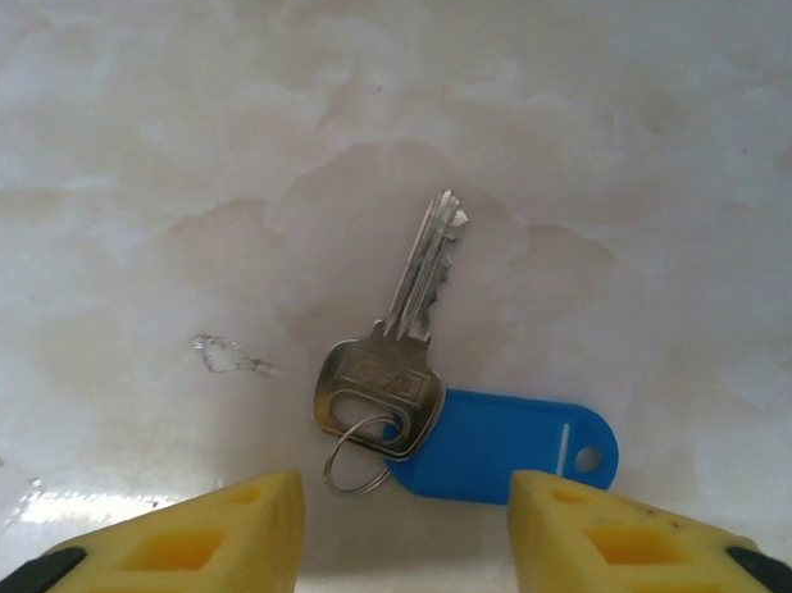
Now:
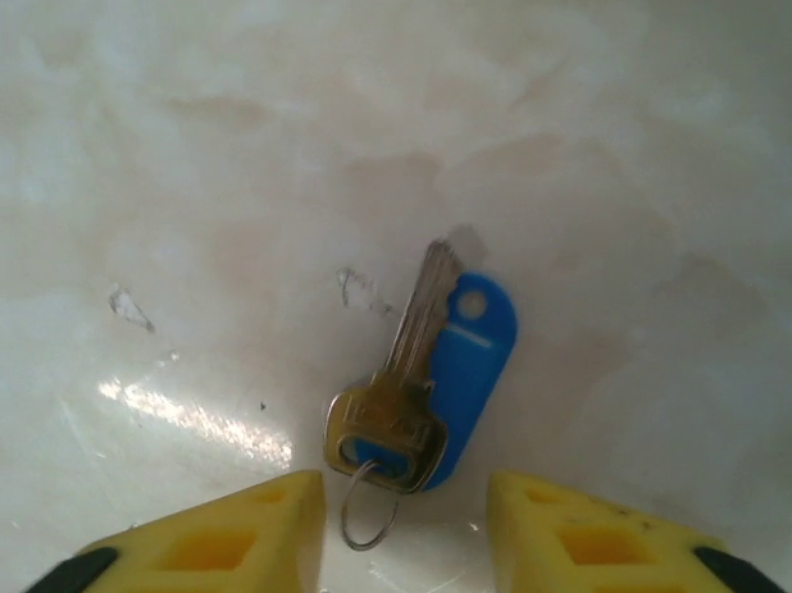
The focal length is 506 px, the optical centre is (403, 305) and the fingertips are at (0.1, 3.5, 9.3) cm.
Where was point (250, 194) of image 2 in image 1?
[70, 285]
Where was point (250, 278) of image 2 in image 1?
[98, 374]
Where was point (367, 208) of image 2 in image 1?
[203, 266]
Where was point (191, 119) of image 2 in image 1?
out of view
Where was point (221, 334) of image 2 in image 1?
[83, 444]
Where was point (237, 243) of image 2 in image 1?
[71, 342]
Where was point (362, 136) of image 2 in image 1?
[175, 194]
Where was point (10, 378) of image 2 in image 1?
out of view
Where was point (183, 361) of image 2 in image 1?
[49, 485]
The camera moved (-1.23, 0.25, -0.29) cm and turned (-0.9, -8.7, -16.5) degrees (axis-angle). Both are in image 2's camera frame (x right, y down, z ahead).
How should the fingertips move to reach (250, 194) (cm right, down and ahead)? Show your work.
Same point in image 1: (70, 285)
Lens distortion: small
With the camera's turn undone = (70, 285) rotated by (0.9, 8.7, 16.5) degrees = (188, 203)
Shift in x = 188 - 250 = -62 px
Pixels from centre = 188 - 403 = -215 px
Depth = (focal length * move right - pixels from centre * move ahead) / shift = (506 * (-1.23) - (-215) * (-0.29)) / (-62) = (-622.38 - 62.35) / (-62) = -684.73 / (-62) = 11.0 cm
Right of the camera = (x - centre x) * depth / focal length = (250 - 403) * 11.0 / 506 = -3.3 cm
Down from the camera = (y - centre y) * depth / focal length = (194 - 305) * 11.0 / 506 = -2.4 cm
Offset = (right, down, depth) - fingertips = (-3.3, -2.4, 11.0) - (0.1, 3.5, 9.3) = (-3.4, -5.9, 1.7) cm
Between the fingers? no
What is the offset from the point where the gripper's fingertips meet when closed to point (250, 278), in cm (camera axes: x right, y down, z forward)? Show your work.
Same point in image 1: (98, 374)
Lens distortion: small
With the camera's turn undone = (98, 374) rotated by (0.9, 8.7, 16.5) degrees = (189, 289)
Shift in x = 189 - 250 = -61 px
Pixels from centre = 189 - 403 = -214 px
Depth = (focal length * move right - pixels from centre * move ahead) / shift = (506 * (-1.23) - (-214) * (-0.29)) / (-61) = (-622.38 - 62.06) / (-61) = -684.44 / (-61) = 11.2 cm
Right of the camera = (x - centre x) * depth / focal length = (250 - 403) * 11.2 / 506 = -3.4 cm
Down from the camera = (y - centre y) * depth / focal length = (278 - 305) * 11.2 / 506 = -0.6 cm
Offset = (right, down, depth) - fingertips = (-3.4, -0.6, 11.2) - (0.1, 3.5, 9.3) = (-3.5, -4.1, 1.9) cm
Between the fingers? no
